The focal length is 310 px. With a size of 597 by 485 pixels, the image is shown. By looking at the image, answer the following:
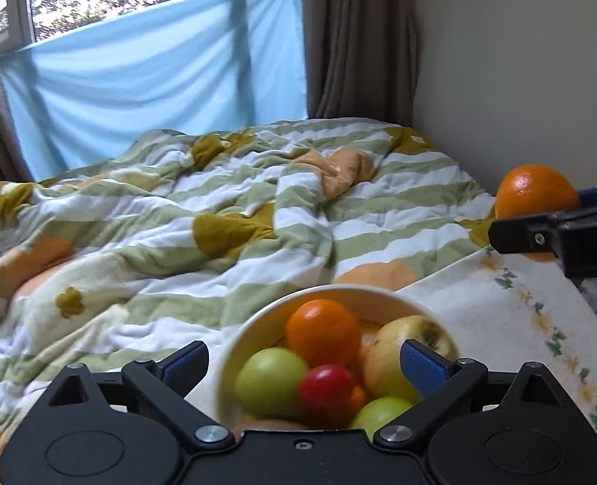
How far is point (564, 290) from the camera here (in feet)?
0.891

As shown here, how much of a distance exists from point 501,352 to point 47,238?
2.829 ft

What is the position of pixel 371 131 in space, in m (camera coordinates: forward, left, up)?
(1.018, -0.249, 0.388)

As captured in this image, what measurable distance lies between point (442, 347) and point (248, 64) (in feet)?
4.315

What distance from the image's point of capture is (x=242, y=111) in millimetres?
1279

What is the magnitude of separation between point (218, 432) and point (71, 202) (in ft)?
2.576

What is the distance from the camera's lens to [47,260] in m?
0.566

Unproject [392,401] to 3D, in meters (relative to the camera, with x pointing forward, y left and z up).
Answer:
(0.159, -0.055, -0.091)

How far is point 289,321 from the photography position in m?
0.227

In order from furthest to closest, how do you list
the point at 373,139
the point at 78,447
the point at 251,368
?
1. the point at 373,139
2. the point at 251,368
3. the point at 78,447

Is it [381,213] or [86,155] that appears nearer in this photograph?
[381,213]

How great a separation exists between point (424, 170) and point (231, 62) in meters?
0.895

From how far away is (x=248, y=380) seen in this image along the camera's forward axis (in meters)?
0.185

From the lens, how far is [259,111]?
1307mm

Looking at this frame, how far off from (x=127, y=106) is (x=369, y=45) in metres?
1.019

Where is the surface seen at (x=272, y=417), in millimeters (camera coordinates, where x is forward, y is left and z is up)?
(174, 17, -109)

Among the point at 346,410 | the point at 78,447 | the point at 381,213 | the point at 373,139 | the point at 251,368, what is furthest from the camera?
the point at 373,139

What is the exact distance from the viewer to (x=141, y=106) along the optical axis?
110.6 cm

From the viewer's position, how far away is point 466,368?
0.284 ft

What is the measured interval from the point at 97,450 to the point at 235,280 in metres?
0.474

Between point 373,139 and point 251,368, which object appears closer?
point 251,368

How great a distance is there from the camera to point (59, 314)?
0.468m

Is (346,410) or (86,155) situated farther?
(86,155)
